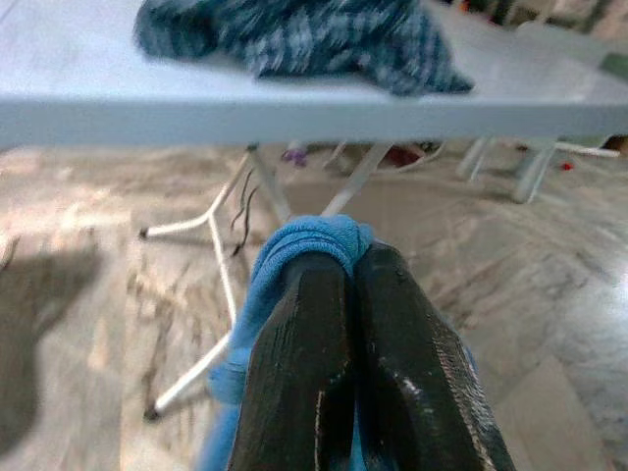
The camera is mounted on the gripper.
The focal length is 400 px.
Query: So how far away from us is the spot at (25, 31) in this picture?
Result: Around 14.0 in.
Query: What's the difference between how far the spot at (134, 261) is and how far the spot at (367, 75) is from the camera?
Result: Around 28.4 in.
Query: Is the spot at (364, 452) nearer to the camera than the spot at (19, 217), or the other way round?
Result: The spot at (364, 452).
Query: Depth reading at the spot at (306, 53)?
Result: Around 13.6 in.
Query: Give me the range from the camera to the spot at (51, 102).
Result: Around 11.4 in.
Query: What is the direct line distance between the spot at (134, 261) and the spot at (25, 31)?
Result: Around 33.0 in.
